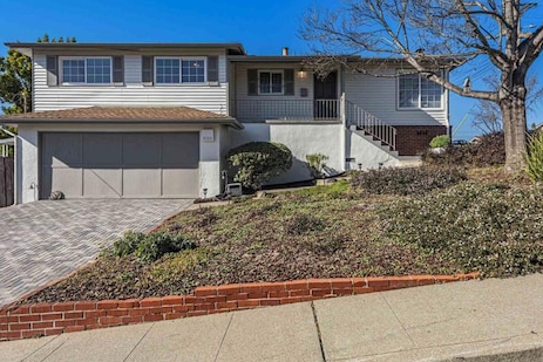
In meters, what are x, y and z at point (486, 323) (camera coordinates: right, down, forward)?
(1.66, 1.10, 2.87)

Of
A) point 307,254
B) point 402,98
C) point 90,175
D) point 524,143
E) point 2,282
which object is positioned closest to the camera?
point 307,254

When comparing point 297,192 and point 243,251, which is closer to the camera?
point 243,251

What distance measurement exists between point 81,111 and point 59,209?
12.3 ft

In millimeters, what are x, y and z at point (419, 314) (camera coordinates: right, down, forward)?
(1249, 1124, 3162)

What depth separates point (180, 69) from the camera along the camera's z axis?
14279 mm

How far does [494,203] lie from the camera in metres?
4.70

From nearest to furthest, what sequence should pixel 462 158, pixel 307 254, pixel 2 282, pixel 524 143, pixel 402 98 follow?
pixel 307 254, pixel 2 282, pixel 524 143, pixel 462 158, pixel 402 98

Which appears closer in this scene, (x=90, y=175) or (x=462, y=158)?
(x=462, y=158)

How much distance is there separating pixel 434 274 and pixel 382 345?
4.54ft

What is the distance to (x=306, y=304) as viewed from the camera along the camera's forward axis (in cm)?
367

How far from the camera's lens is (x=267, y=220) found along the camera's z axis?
6.19m

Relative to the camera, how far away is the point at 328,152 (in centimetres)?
1385

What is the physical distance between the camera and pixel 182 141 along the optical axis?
41.1ft

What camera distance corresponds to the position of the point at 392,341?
281 cm

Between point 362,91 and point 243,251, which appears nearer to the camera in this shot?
point 243,251

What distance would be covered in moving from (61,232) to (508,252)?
8097mm

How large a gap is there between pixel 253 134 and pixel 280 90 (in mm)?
2709

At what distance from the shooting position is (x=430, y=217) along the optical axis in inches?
189

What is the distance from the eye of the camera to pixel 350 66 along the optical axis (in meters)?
13.3

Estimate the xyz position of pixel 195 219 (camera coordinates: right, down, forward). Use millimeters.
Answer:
(-1426, 725, 7319)

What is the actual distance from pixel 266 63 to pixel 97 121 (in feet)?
21.6

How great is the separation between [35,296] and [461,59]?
440 inches
